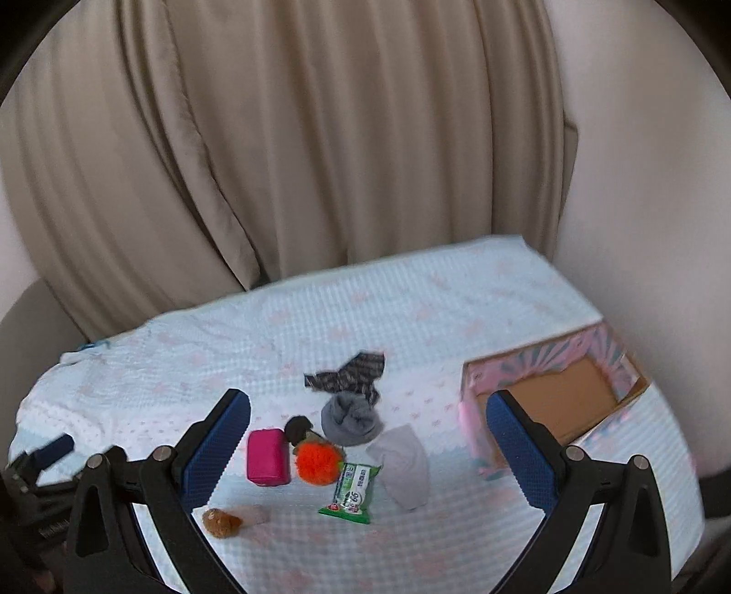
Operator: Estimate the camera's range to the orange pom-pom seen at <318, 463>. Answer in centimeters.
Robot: 36.2 cm.
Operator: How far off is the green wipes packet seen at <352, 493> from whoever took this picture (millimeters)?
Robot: 332 mm.
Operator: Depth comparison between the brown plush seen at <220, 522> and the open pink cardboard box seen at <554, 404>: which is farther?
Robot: The open pink cardboard box.
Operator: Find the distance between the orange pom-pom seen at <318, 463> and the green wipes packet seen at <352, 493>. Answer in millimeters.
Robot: 67 mm.
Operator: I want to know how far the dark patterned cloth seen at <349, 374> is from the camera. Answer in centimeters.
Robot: 50.9 cm.
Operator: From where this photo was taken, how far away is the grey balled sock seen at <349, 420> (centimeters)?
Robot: 40.6 cm.
